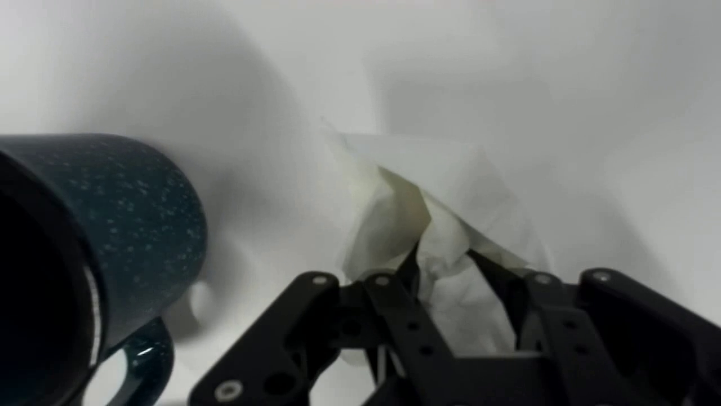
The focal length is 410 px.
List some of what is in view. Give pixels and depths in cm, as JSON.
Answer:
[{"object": "crumpled napkin", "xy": [450, 236], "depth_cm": 15.8}, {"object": "mug", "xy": [143, 225], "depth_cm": 15.9}]

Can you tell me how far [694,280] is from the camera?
20.7 centimetres

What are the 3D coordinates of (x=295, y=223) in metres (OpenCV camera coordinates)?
(-0.035, 0.009, 0.214)

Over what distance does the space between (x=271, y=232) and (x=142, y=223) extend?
2.71 inches

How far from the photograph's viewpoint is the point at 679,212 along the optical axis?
0.201 metres

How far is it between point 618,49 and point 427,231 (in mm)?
124

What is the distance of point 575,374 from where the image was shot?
81 millimetres

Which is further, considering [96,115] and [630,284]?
[96,115]

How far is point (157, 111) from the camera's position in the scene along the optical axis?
0.207 m

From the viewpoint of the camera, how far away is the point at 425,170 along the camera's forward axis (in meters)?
0.160

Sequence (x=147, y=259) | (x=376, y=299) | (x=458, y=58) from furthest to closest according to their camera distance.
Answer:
1. (x=458, y=58)
2. (x=147, y=259)
3. (x=376, y=299)

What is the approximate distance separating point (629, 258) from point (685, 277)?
0.030 metres

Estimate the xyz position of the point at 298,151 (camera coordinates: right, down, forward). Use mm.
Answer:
(-32, -27, 207)

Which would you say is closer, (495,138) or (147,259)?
(147,259)

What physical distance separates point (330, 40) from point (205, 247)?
0.399ft

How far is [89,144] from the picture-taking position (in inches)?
6.62

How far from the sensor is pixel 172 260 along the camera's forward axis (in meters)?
0.176

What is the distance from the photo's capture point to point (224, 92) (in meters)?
0.203
